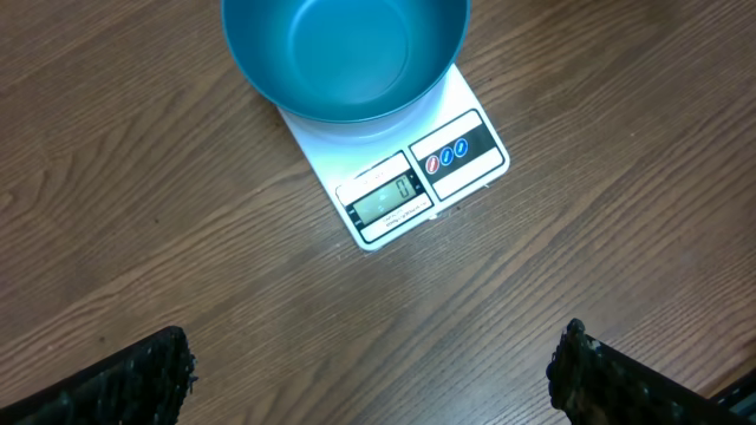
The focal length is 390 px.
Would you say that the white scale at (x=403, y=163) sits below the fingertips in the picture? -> No.
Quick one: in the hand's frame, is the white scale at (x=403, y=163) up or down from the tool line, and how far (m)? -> For the arm to point straight at the white scale at (x=403, y=163), its up/down shift in the gripper's frame is 0.034 m down.
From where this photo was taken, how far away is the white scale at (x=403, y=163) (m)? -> The white scale sits 0.329 m from the camera.
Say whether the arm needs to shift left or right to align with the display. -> Horizontally, the display is offset from the gripper to the right.
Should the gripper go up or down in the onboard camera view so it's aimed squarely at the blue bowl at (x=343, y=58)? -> Seen from the hand camera, aiming at the blue bowl calls for a shift up.
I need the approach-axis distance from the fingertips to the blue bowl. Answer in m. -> In the pointing direction, the distance still to close between the jaws and the blue bowl is 0.275 m.
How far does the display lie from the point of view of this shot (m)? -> The camera is separated from the display by 0.330 m.
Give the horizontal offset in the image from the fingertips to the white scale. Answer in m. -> The horizontal offset in the image from the tool tip to the white scale is 0.021 m right.
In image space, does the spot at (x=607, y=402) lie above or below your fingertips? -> The spot at (x=607, y=402) appears below the fingertips in the frame.
